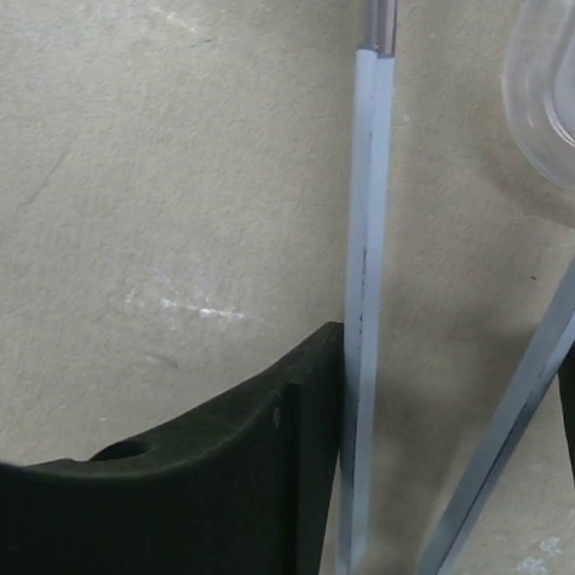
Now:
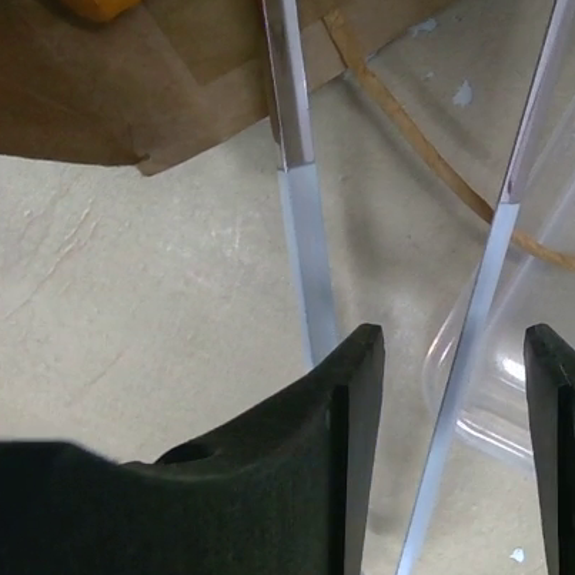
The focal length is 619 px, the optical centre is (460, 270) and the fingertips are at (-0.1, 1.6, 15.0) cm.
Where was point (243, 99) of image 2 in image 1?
out of view
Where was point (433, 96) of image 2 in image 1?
out of view
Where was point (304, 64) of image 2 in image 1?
out of view
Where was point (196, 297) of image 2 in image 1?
[167, 45]
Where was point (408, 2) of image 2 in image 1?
out of view
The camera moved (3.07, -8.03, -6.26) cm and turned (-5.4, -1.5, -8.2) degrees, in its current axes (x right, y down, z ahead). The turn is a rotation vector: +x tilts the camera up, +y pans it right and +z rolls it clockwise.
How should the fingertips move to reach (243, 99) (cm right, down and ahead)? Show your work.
Same point in image 1: out of view, so can't triangulate
Estimated depth ~ 16.7 cm
Right of the camera = (x - centre x) * depth / focal length = (243 - 460) * 16.7 / 619 = -5.9 cm
Down from the camera = (y - centre y) * depth / focal length = (99 - 270) * 16.7 / 619 = -4.6 cm
Offset = (right, down, depth) - fingertips = (-5.9, -4.6, 16.7) - (-0.1, 1.6, 15.0) = (-5.8, -6.2, 1.7) cm
Between the fingers? no
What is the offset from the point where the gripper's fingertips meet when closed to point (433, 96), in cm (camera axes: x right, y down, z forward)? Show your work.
Same point in image 1: out of view, so can't triangulate
Estimated depth ~ 17.9 cm
Right of the camera = (x - centre x) * depth / focal length = (433 - 460) * 17.9 / 619 = -0.8 cm
Down from the camera = (y - centre y) * depth / focal length = (96 - 270) * 17.9 / 619 = -5.0 cm
Offset = (right, down, depth) - fingertips = (-0.8, -5.0, 17.9) - (-0.1, 1.6, 15.0) = (-0.7, -6.6, 2.9) cm
Between the fingers? no
